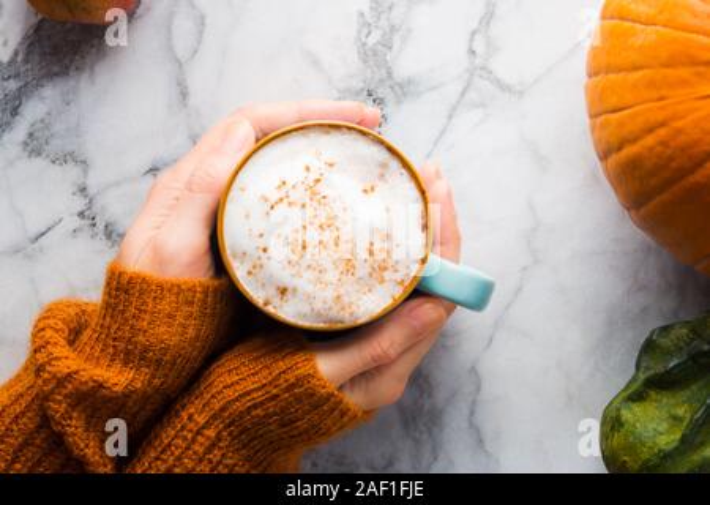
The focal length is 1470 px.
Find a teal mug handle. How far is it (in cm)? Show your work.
Position in the image: (456, 283)
Opposite edges: (423, 272), (491, 295)
Size in the image = sqrt((491 - 423)^2 + (295 - 272)^2) = 72 px
Real size ≈ 3.1 cm
Distance from the camera = focal length * real size / size in the image = 1470 * 3.1 / 72 = 63.3 cm
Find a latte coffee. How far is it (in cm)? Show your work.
Position in the image: (324, 226)
Opposite edges: (224, 198), (426, 258)
Size in the image = sqrt((426 - 224)^2 + (258 - 198)^2) = 211 px
Real size ≈ 9.2 cm
Distance from the camera = focal length * real size / size in the image = 1470 * 9.2 / 211 = 64.1 cm
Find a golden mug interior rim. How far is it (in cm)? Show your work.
Position in the image: (324, 125)
Opposite edges: (235, 166), (418, 281)
Size in the image = sqrt((418 - 235)^2 + (281 - 166)^2) = 216 px
Real size ≈ 9.4 cm
Distance from the camera = focal length * real size / size in the image = 1470 * 9.4 / 216 = 64.0 cm
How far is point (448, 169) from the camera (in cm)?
74.6
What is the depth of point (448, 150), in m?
0.75
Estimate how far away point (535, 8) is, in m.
0.74
